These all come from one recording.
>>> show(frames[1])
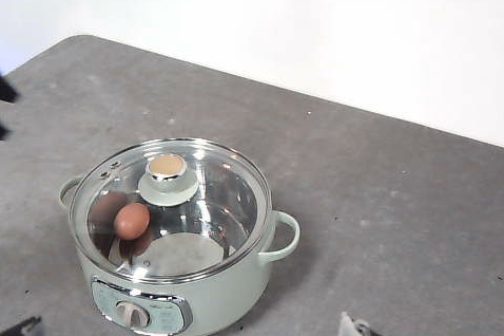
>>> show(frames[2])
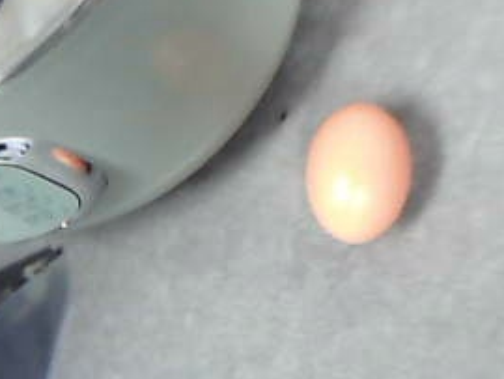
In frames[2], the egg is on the right.
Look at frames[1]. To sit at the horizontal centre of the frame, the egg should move right.
